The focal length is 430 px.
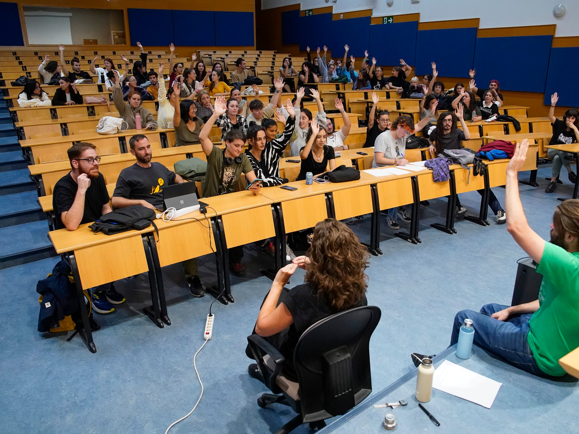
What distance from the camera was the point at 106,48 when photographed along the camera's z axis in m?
14.2

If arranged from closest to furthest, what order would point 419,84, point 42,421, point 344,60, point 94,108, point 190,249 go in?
1. point 42,421
2. point 190,249
3. point 94,108
4. point 419,84
5. point 344,60

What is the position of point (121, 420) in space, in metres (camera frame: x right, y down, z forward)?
(-0.93, 1.13, 2.39)

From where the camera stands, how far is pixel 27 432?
7.63 feet

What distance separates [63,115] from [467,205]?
6207mm

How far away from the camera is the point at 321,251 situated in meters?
1.85

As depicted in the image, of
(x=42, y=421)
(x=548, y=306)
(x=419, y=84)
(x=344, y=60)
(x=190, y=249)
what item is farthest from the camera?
(x=344, y=60)

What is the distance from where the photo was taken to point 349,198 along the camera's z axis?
4.27 meters

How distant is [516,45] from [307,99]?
4822 mm

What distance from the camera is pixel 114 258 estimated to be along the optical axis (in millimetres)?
3061

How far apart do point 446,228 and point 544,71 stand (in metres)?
6.47

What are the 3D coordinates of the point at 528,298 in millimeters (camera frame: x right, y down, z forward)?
(1504, 516, 2694)

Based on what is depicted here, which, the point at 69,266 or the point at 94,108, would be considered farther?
the point at 94,108

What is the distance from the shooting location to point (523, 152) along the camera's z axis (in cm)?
206

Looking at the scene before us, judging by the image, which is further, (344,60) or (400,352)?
(344,60)

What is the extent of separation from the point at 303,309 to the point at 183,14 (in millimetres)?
15664

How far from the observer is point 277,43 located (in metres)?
17.8

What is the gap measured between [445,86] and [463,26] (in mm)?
1472

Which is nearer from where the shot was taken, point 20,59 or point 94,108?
point 94,108

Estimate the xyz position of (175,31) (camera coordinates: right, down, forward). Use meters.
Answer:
(-3.98, -6.51, 15.11)

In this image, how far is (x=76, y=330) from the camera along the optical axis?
10.5 ft

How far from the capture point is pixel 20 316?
11.1 ft

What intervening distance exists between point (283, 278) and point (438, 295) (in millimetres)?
2105
